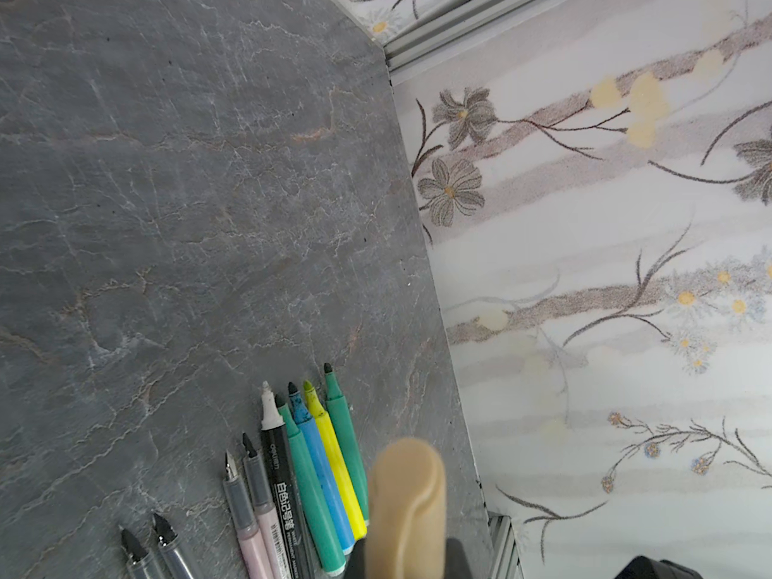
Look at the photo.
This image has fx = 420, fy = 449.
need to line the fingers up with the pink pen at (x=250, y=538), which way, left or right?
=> Left.
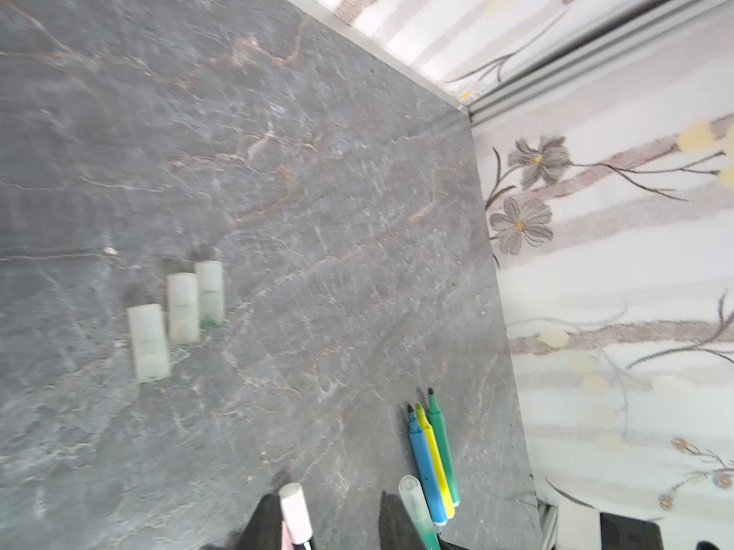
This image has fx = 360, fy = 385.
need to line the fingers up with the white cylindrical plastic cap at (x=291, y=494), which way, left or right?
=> Left.
